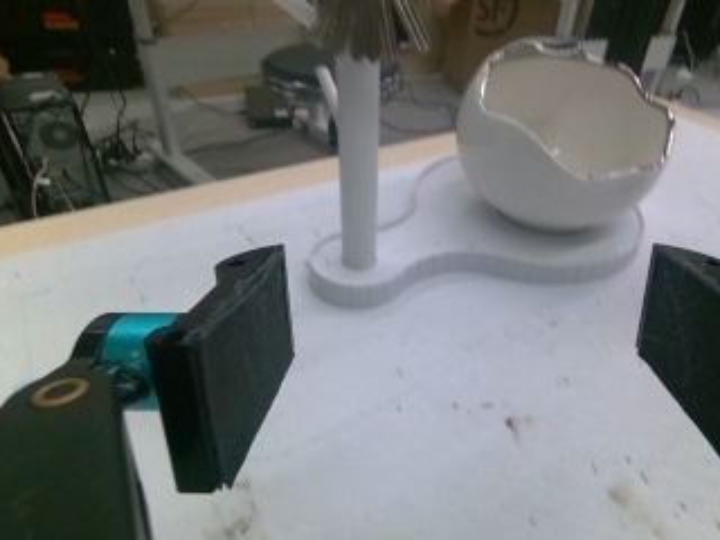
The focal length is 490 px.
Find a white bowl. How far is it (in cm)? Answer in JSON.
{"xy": [563, 129], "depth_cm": 37.0}
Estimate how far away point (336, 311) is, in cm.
27.3
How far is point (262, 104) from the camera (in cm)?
215.6
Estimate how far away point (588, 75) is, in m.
0.344
